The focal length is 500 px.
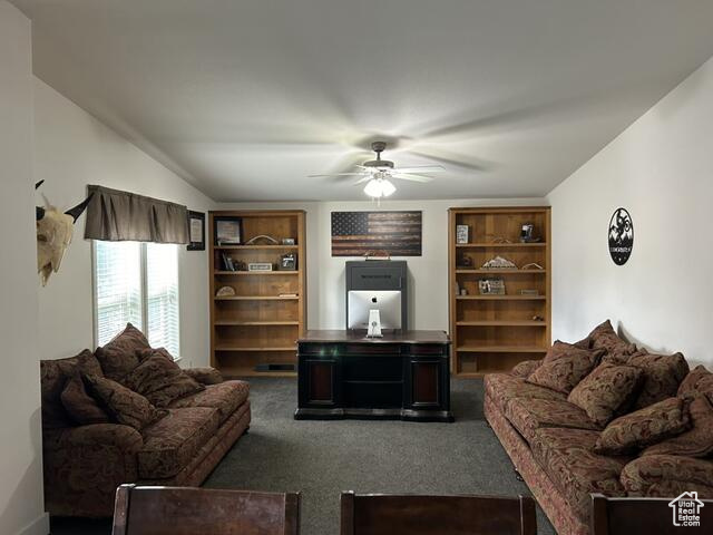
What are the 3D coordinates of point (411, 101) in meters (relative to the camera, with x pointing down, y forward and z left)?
(-1.17, 3.56, -0.39)

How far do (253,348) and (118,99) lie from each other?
370 centimetres

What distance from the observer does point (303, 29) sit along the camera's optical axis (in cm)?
268

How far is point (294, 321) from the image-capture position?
21.4 feet

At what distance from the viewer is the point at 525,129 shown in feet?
13.6

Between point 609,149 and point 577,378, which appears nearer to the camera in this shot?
point 577,378

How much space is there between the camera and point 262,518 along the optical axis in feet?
3.95

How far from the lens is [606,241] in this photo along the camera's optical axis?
4574mm

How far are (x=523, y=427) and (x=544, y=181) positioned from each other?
131 inches

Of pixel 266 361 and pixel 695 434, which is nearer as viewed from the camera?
pixel 695 434

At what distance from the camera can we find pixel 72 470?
110 inches

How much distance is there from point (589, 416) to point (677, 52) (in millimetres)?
2213

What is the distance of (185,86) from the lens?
3.33 meters

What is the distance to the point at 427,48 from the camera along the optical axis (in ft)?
9.41

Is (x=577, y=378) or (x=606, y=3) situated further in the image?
(x=577, y=378)

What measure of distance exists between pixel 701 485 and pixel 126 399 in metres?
3.03

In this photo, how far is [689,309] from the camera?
10.7ft

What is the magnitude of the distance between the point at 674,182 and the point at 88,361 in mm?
4070

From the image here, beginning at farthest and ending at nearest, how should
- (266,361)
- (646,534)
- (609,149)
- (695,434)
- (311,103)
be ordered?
(266,361), (609,149), (311,103), (695,434), (646,534)

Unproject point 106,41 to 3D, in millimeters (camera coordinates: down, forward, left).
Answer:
(-1252, 2799, 1388)

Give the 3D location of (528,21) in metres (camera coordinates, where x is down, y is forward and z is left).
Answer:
(-1.26, 2.60, -0.89)

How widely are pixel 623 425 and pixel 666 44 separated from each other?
2102 mm

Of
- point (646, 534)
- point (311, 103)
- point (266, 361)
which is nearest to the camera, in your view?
point (646, 534)
